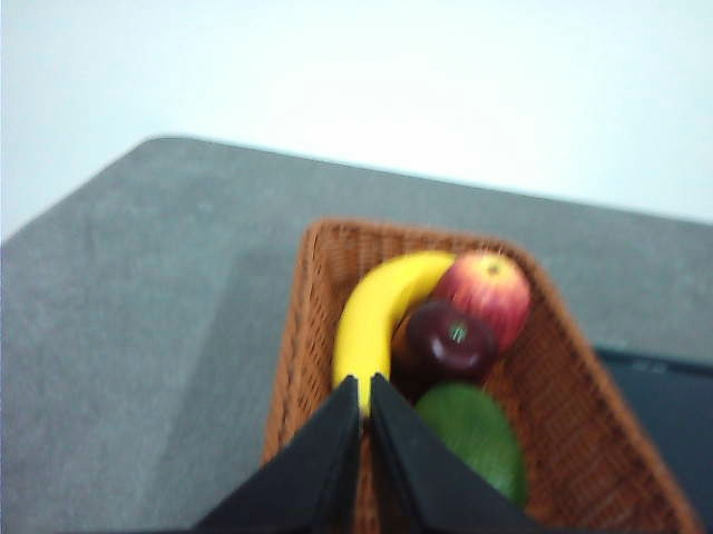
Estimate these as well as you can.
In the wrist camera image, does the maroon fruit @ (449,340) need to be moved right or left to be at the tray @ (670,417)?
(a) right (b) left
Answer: a
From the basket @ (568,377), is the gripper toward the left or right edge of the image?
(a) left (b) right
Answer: a
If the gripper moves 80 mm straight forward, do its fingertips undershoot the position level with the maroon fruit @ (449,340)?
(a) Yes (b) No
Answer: a
